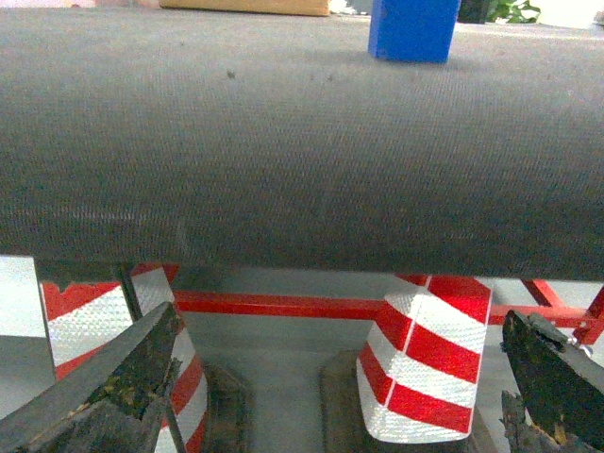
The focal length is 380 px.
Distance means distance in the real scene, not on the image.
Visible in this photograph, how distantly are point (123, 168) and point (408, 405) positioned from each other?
674 mm

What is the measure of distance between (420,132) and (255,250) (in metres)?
0.076

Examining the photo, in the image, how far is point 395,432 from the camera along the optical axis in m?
0.704

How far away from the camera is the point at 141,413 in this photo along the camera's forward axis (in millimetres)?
80

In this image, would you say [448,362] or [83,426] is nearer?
[83,426]

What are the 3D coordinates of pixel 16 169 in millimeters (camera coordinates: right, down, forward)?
(-104, -23, 134)

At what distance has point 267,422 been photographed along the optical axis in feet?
2.840

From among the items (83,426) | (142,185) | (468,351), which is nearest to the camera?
(83,426)

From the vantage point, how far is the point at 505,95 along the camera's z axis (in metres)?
0.162

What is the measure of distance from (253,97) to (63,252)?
9.5 centimetres

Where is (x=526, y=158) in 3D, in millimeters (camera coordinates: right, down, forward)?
(79, -29, 140)

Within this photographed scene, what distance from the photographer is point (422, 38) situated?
0.199 meters

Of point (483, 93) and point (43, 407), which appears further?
point (483, 93)

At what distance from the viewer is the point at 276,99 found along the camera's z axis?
0.151 m

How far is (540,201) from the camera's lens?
13.8 cm

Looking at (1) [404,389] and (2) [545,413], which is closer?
(2) [545,413]

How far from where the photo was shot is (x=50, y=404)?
0.065m

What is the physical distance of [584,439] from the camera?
0.235 ft

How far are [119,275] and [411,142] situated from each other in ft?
1.412

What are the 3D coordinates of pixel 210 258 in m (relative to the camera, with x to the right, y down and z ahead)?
(-0.039, 0.009, 0.149)

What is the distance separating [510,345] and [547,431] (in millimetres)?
27

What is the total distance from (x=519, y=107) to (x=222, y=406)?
0.828m

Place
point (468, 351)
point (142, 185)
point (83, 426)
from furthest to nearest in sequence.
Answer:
point (468, 351)
point (142, 185)
point (83, 426)
